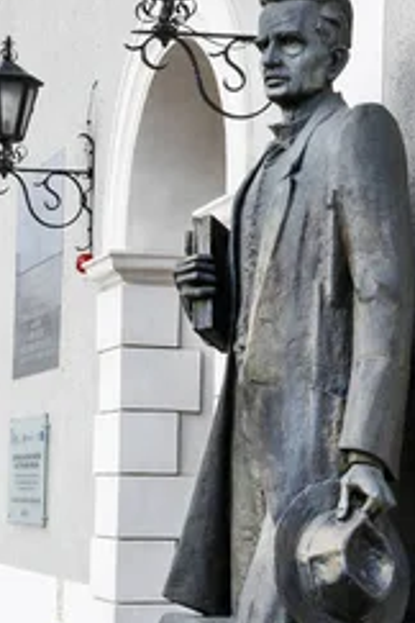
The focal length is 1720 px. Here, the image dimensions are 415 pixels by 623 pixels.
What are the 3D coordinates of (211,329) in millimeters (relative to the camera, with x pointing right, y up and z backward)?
(11, -52, -5008)

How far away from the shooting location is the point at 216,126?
25.6ft

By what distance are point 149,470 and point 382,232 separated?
337cm

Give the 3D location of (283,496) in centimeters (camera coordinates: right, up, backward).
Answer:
(20, -49, -458)

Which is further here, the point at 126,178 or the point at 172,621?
the point at 126,178

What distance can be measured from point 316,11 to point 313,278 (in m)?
0.77

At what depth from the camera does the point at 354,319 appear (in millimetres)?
4435

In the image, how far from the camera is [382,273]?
4.35 m

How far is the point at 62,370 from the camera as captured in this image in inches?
340

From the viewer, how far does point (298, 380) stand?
4.57 metres

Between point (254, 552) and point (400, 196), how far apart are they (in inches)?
41.8

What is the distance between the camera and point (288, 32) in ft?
15.7

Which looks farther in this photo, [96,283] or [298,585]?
[96,283]

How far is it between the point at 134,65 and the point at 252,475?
10.9ft

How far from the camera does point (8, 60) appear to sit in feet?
27.2

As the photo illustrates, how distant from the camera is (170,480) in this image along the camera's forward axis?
7.60 meters

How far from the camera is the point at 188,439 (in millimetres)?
7694

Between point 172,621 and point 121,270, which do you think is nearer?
point 172,621

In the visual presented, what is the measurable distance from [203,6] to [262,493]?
2.64 metres

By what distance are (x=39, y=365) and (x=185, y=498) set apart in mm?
1723

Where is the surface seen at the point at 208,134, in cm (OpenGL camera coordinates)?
(0, 80, -782)
